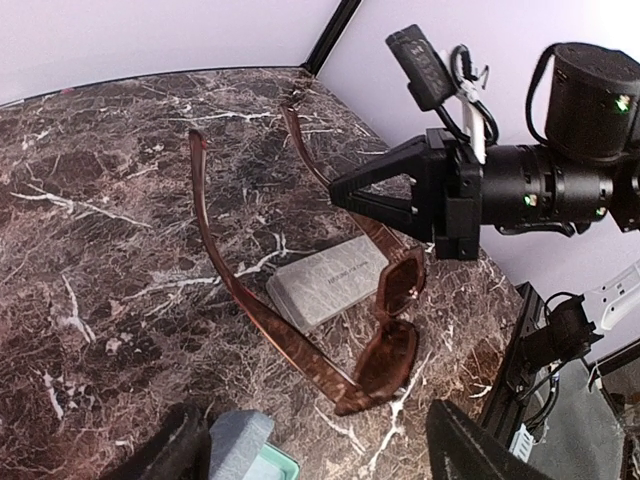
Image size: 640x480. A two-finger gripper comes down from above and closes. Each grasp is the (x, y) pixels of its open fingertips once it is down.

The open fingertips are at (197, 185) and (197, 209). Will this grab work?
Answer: No

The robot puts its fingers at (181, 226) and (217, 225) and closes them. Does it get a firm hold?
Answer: Yes

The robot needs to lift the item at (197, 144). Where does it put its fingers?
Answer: [[186, 226], [213, 227]]

